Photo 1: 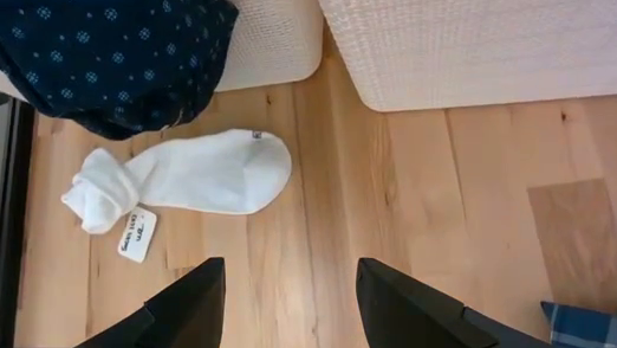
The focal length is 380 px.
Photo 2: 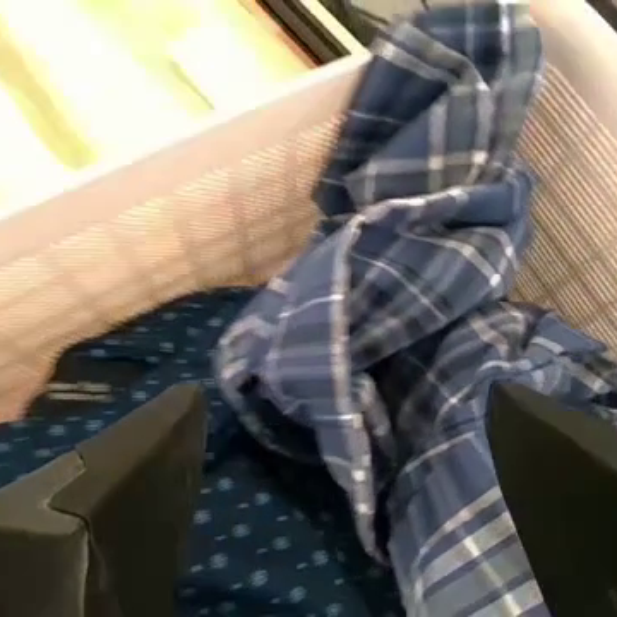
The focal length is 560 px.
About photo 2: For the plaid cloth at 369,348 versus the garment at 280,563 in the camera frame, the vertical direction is up.
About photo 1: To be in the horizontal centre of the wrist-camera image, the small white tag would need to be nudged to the right.
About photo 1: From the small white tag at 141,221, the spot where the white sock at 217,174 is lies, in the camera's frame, 8 centimeters right, 5 centimeters up and 2 centimeters back.
